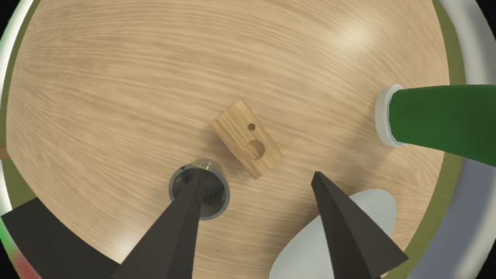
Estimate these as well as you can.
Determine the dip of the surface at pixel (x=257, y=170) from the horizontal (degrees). 0
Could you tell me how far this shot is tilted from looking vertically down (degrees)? 8
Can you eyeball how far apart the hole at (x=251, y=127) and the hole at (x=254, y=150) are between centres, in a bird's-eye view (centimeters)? 2.1
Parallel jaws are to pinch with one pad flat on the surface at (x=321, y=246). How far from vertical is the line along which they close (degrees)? 0
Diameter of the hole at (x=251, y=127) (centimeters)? 0.7
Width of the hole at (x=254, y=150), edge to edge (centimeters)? 1.9
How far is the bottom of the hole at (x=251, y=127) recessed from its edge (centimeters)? 0.5
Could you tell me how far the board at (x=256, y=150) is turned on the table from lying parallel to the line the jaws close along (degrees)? 52
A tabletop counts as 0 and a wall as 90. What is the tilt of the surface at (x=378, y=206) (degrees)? 27
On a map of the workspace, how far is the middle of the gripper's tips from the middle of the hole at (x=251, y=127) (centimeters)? 3.7
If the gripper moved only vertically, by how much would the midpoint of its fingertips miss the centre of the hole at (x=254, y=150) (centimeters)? 1.6
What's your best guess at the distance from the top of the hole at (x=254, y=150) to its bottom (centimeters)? 0.6
